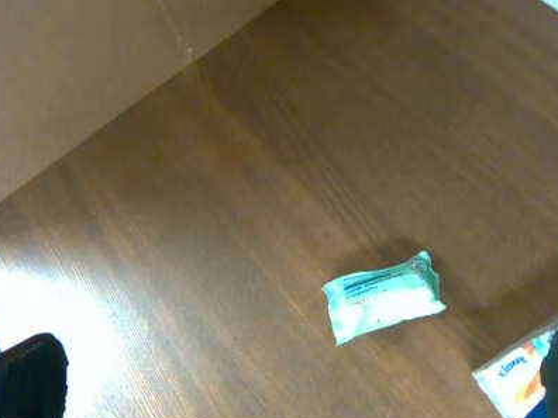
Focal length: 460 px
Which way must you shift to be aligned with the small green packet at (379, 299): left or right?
Right
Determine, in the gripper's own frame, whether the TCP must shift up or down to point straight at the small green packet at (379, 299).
Down
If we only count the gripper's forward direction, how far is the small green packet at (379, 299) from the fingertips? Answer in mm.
~290 mm
